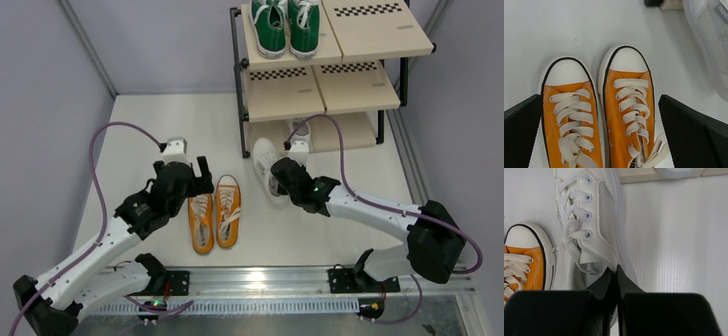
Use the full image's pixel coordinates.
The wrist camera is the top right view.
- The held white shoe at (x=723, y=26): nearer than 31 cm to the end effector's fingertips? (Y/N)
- Y
